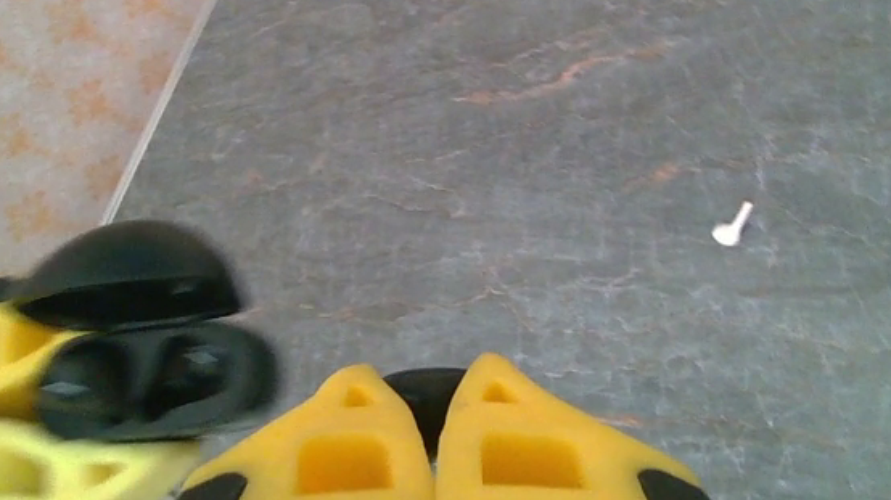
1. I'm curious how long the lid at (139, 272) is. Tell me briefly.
That's around 4.3 centimetres.
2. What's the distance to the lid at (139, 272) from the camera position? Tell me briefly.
Its depth is about 11.5 centimetres.
